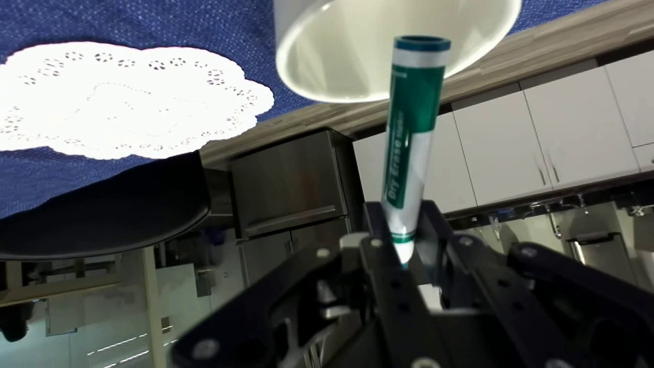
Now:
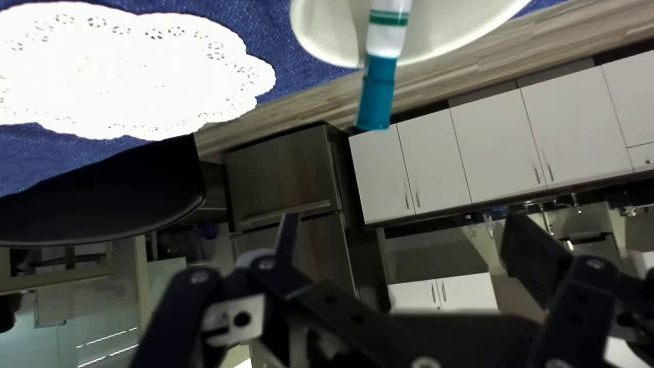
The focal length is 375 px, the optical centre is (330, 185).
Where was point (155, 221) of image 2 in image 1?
[164, 231]
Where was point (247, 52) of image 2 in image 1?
[245, 77]
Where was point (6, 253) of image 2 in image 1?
[18, 265]
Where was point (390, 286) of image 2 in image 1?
hidden
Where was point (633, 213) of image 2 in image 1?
[641, 213]
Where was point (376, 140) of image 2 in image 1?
[380, 144]
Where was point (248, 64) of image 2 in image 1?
[246, 88]
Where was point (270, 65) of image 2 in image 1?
[268, 88]
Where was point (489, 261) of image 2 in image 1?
hidden
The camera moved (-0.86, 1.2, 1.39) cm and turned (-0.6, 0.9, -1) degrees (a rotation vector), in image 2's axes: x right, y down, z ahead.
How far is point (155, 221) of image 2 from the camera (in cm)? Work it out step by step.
Match in image 1: (164, 231)
Lens distortion: small
Corrected for the turn = (164, 231) rotated by (0.6, -0.9, 1) degrees = (156, 224)
Disparity in y = 224 - 221 = 3 px, too small to triangulate
Estimated depth: about 81.6 cm
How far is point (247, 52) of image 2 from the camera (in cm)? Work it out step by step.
Match in image 1: (245, 77)
Lens distortion: small
Corrected for the turn = (245, 77) rotated by (0.6, -0.9, 1) degrees = (240, 71)
Disparity in y = 71 - 52 = 19 px
Pixels from centre = 71 - 185 = -114 px
Depth = (focal length * move down - pixels from centre * move ahead) / disparity = (375 * 1.2 - (-114) * 1.39) / 19 = (450 - (-158.46)) / 19 = 608.46 / 19 = 32.0 cm
